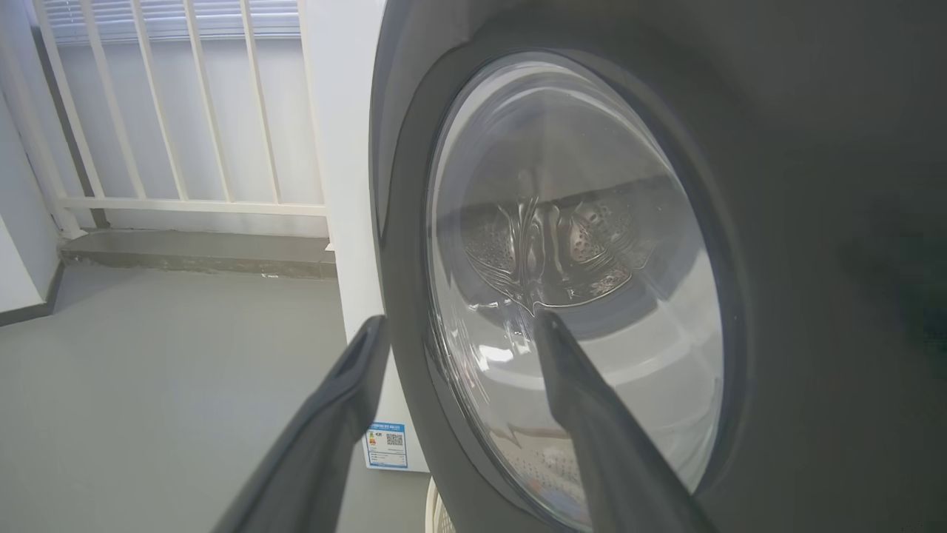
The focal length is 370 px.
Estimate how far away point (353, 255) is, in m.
0.448
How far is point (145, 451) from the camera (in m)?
0.622
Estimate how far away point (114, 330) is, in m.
0.919
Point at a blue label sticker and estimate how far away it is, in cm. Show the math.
Position in the image: (386, 434)
Opposite edges: (366, 445), (405, 445)
Size in the image = 405 - 366 = 39 px
Actual size ~ 6.2 cm
Depth = focal length * actual size / size in the image = 370 * 6.2 / 39 = 58.8 cm
